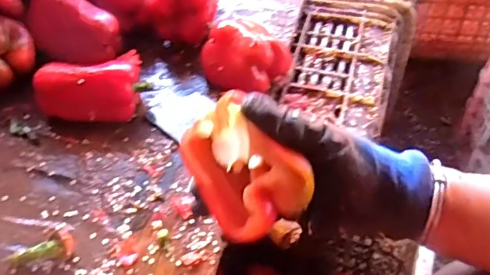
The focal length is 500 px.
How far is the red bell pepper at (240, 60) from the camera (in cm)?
64.1
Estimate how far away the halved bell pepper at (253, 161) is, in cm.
36.7
